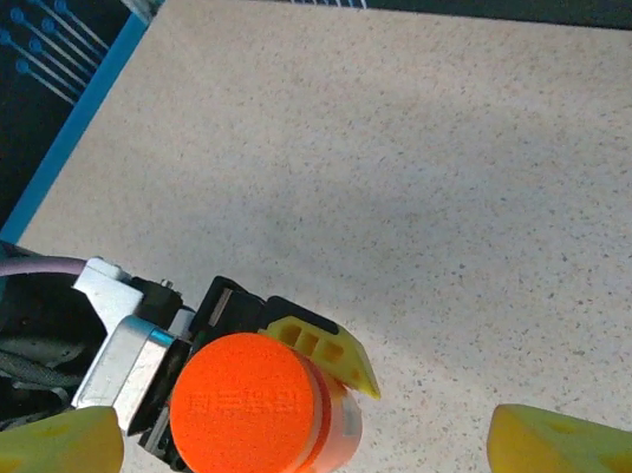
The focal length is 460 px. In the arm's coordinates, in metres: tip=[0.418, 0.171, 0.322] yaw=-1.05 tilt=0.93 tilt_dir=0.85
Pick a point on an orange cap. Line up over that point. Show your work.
Orange cap: at (246, 408)
Going straight down, the gripper lands at: (465, 446)
Error right in the picture ≈ -0.040 m
Error up in the picture ≈ 0.009 m
Picture right, in the arm's axes = (cos(yaw), sin(yaw)) = (cos(-1.05), sin(-1.05)) = (0.498, -0.867)
Picture up, in the arm's axes = (-sin(yaw), cos(yaw)) = (0.867, 0.498)
Move = error right * picture right + error up * picture up = -0.040 * (0.498, -0.867) + 0.009 * (0.867, 0.498) = (-0.012, 0.039) m
Target = tip + move = (0.418, 0.171) + (-0.012, 0.039) = (0.406, 0.210) m
Distance to move = sqrt((-0.012)^2 + 0.039^2) = 0.041 m
Lined up before the move (within 0.02 m)? 0.041 >= 0.02, so no
